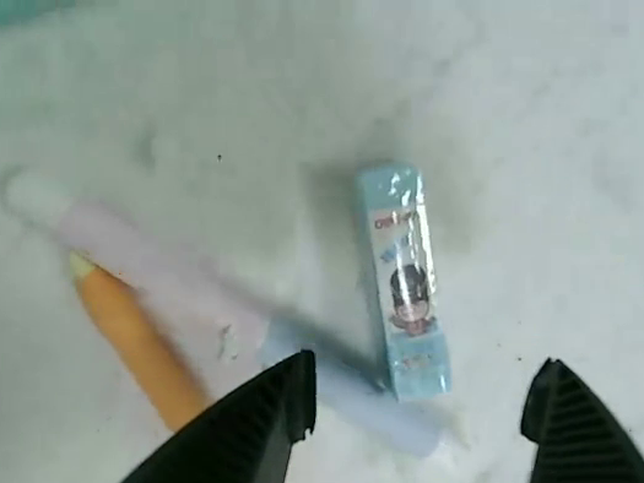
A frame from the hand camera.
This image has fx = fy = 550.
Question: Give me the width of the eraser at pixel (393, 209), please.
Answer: 1.6 cm.

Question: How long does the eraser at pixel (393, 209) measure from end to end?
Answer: 6.2 cm.

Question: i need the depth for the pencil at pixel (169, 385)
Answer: 14.9 cm.

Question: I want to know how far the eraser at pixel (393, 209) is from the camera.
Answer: 13.9 cm.

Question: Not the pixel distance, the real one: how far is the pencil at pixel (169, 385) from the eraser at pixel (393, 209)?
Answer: 7.6 cm.

